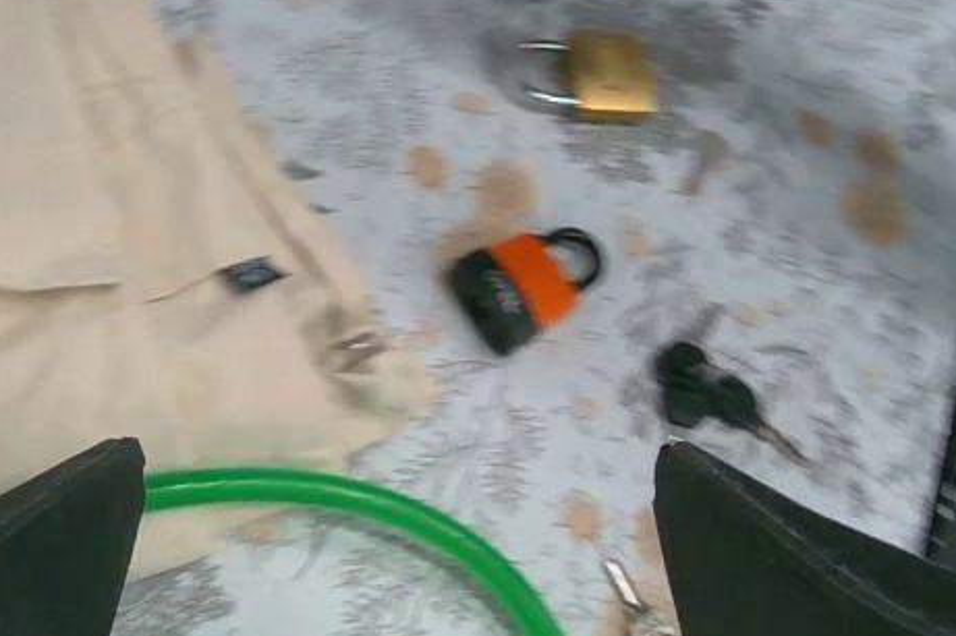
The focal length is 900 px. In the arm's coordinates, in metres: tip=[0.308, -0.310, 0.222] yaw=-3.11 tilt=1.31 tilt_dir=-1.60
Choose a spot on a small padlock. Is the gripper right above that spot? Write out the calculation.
Small padlock: pixel (515, 288)
Where the gripper would land: (290, 621)
Error right in the picture ~ 0.083 m
Error up in the picture ~ 0.133 m
Picture right, in the arm's axes = (cos(yaw), sin(yaw)) = (cos(-3.11), sin(-3.11)) = (-1.000, -0.032)
Picture up, in the arm's axes = (-sin(yaw), cos(yaw)) = (0.032, -1.000)
Move = error right * picture right + error up * picture up = 0.083 * (-1.000, -0.032) + 0.133 * (0.032, -1.000) = (-0.079, -0.136) m
Target = tip + move = (0.308, -0.310) + (-0.079, -0.136) = (0.229, -0.446) m
Length of the move = sqrt((-0.079)**2 + (-0.136)**2) = 0.157 m
Lined up (within 0.02 m)? 0.157 >= 0.02, so no
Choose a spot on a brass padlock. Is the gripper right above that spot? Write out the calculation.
Brass padlock: pixel (606, 67)
Where the gripper would land: (290, 621)
Error right in the picture ~ 0.137 m
Error up in the picture ~ 0.265 m
Picture right, in the arm's axes = (cos(yaw), sin(yaw)) = (cos(-3.11), sin(-3.11)) = (-1.000, -0.032)
Picture up, in the arm's axes = (-sin(yaw), cos(yaw)) = (0.032, -1.000)
Move = error right * picture right + error up * picture up = 0.137 * (-1.000, -0.032) + 0.265 * (0.032, -1.000) = (-0.129, -0.269) m
Target = tip + move = (0.308, -0.310) + (-0.129, -0.269) = (0.179, -0.579) m
Length of the move = sqrt((-0.129)**2 + (-0.269)**2) = 0.298 m
Lined up (within 0.02 m)? 0.298 >= 0.02, so no
